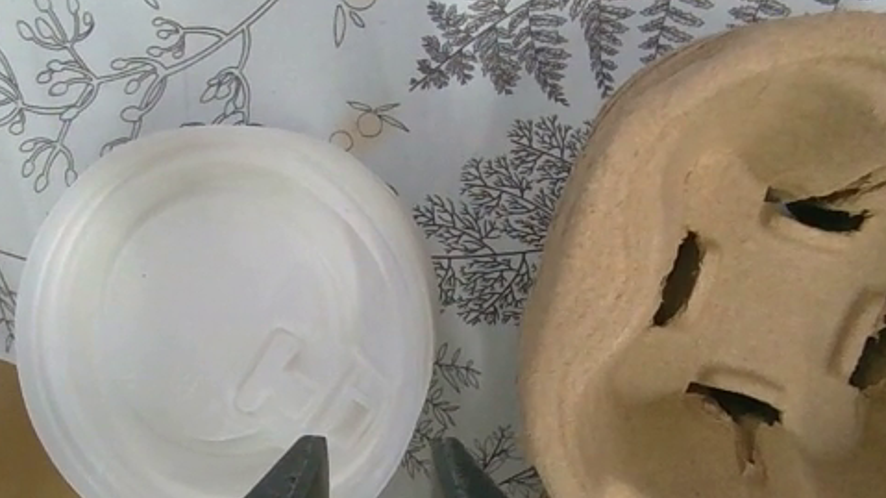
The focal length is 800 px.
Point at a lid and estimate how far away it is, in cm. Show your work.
Pixel: (224, 315)
Endpoints: (15, 346), (432, 319)
Size in the image = sqrt((432 - 15)^2 + (346 - 319)^2) = 418 px
Actual size ≈ 9.3 cm
Depth = focal length * actual size / size in the image = 800 * 9.3 / 418 = 17.8 cm
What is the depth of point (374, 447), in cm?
17.6
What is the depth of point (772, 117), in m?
0.145
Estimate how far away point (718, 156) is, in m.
0.167
